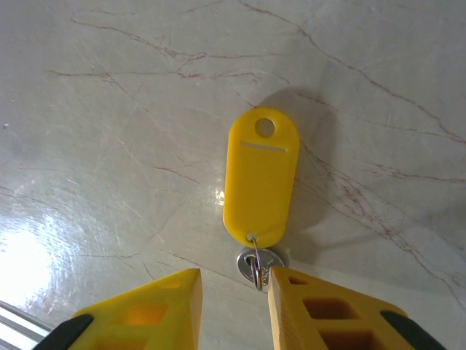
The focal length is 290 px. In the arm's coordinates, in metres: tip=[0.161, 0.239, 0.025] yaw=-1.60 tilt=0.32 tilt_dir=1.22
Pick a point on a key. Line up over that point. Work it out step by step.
Key: pixel (261, 175)
Spot straight below the gripper: (246, 255)
Offset right in the image ≈ 0.006 m
Offset up in the image ≈ 0.033 m
Image right, in the arm's axes = (cos(yaw), sin(yaw)) = (cos(-1.60), sin(-1.60)) = (-0.029, -1.000)
Image up, in the arm's axes = (-sin(yaw), cos(yaw)) = (1.000, -0.029)
Move = offset right * image right + offset up * image up = 0.006 * (-0.029, -1.000) + 0.033 * (1.000, -0.029) = (0.033, -0.007) m
New position = tip + move = (0.161, 0.239) + (0.033, -0.007) = (0.194, 0.232) m
Length of the move = sqrt(0.033^2 + (-0.007)^2) = 0.034 m
Lined up before moving (within 0.02 m)? 0.034 >= 0.02, so no
